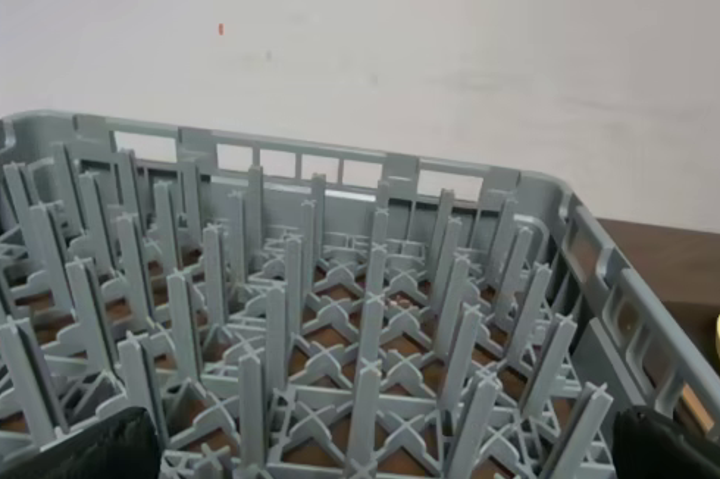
Query: How deep is the grey dish rack located at (350, 318) relative to the fingertips, in the gripper's pointing direction in metres? Number only.
Result: 0.248
Query: For alignment with the grey dish rack located at (350, 318), is a left correction of the hand required? True or false?
Result: True.
